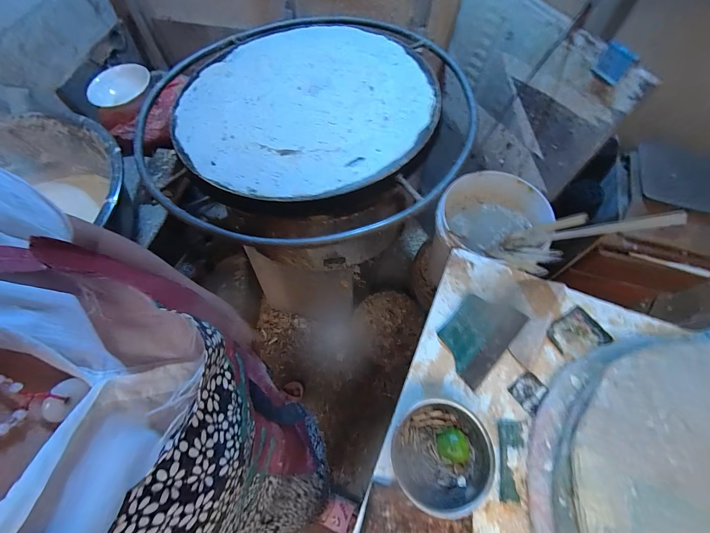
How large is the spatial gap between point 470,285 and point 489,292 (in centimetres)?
4.4

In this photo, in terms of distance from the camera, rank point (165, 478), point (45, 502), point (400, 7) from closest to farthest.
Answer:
point (45, 502) < point (165, 478) < point (400, 7)

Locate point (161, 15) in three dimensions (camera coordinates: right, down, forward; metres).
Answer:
(-0.728, -0.946, 1.171)

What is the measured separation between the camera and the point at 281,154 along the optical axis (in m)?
0.673

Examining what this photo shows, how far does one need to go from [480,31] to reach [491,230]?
590mm

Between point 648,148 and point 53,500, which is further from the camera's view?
point 648,148

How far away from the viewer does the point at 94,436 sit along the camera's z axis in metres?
0.195

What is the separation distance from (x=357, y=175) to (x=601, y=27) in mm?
685

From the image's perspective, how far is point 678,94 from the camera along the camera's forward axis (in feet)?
3.371

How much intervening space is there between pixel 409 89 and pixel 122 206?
82.7cm

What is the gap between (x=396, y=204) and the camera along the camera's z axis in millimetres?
753

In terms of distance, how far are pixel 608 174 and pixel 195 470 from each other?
4.234 ft

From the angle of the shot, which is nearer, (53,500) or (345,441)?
(53,500)

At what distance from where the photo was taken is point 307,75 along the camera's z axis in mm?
804

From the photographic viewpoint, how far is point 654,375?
0.561 meters

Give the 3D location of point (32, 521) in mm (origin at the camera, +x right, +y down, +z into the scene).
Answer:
(-162, 128, 156)

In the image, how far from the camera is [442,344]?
656mm

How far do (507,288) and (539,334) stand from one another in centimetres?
11.5

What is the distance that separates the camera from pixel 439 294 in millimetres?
702

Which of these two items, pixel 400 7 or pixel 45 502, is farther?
pixel 400 7

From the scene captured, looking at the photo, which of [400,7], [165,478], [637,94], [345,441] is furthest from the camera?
[345,441]

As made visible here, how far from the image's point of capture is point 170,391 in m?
0.239

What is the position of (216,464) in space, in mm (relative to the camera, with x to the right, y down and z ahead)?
(-101, 144, 225)
